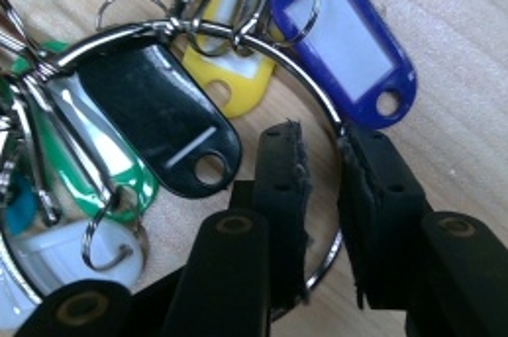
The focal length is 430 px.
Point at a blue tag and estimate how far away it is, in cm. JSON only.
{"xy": [342, 36], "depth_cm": 10.4}
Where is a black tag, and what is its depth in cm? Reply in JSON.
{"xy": [155, 120], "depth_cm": 9.8}
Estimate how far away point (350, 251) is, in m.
0.09
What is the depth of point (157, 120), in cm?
9.8
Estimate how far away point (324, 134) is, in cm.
11.2
